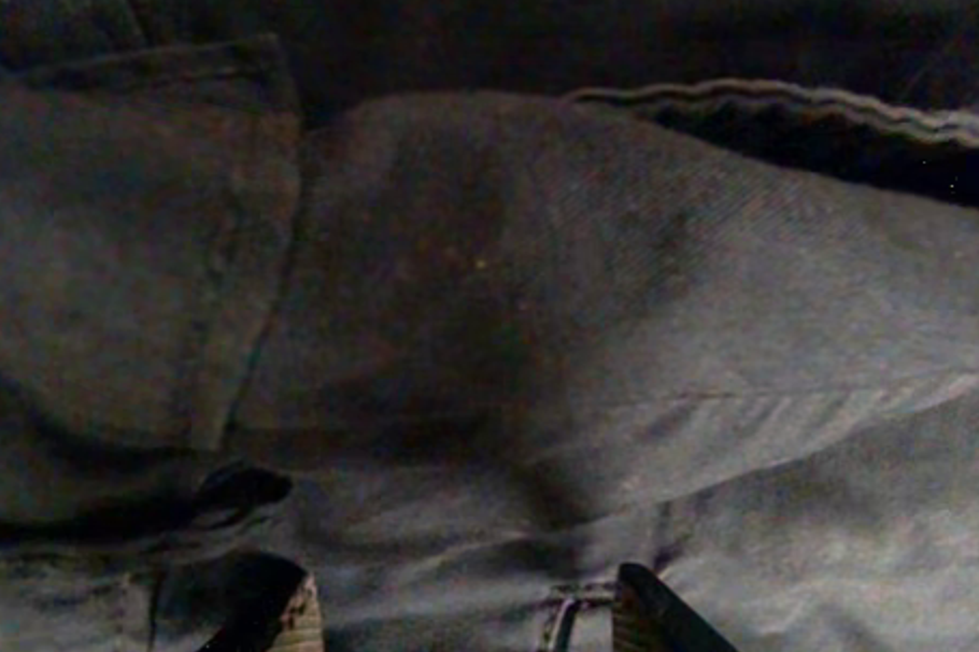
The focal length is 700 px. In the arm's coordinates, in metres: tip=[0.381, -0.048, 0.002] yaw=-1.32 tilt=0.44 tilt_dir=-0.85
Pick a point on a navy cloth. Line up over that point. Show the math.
Navy cloth: at (642, 289)
Going straight down, the gripper lands at: (439, 568)
Error right in the picture ≈ 0.021 m
Error up in the picture ≈ 0.043 m
Picture right, in the arm's axes = (cos(yaw), sin(yaw)) = (cos(-1.32), sin(-1.32)) = (0.248, -0.969)
Picture up, in the arm's axes = (-sin(yaw), cos(yaw)) = (0.969, 0.248)
Move = error right * picture right + error up * picture up = 0.021 * (0.248, -0.969) + 0.043 * (0.969, 0.248) = (0.047, -0.010) m
Goal = tip + move = (0.381, -0.048) + (0.047, -0.010) = (0.428, -0.058) m
Length of the move = sqrt(0.047^2 + (-0.010)^2) = 0.048 m
Lined up before moving (within 0.02 m)? 0.048 >= 0.02, so no
